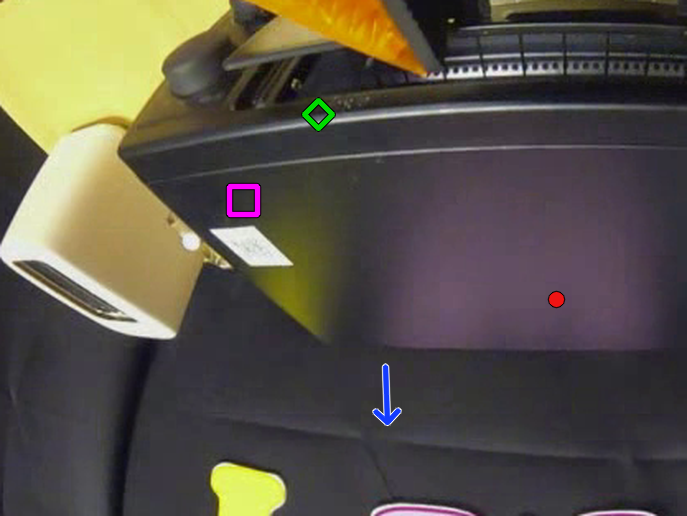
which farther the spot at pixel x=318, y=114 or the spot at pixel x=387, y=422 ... the spot at pixel x=387, y=422
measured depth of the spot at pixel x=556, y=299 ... 24.5 centimetres
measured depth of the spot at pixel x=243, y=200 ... 22.4 centimetres
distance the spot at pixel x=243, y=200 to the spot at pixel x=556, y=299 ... 15.5 centimetres
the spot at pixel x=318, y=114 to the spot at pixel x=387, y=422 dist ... 56.5 centimetres
